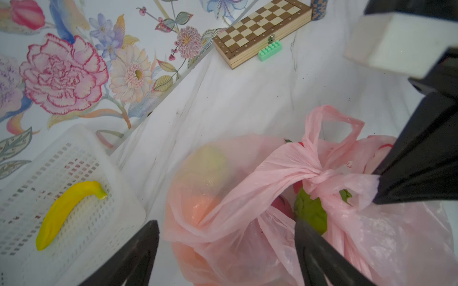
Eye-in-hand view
Compute the lateral displacement of the yellow banana at pixel 67,210 from the center of the fingertips. Answer: 349 millimeters left
Still short of the yellow banana at pixel 67,210 after the jaws advance 90 millimeters straight ahead? Answer yes or no. Answer: yes
Is the gripper pointing at the knot at pixel 320,176 tightly enough, meaning within 40 millimeters? Answer yes or no. Answer: no
How far does the hand need to go straight ahead to be even with the knot at pixel 320,176? Answer: about 46 millimeters
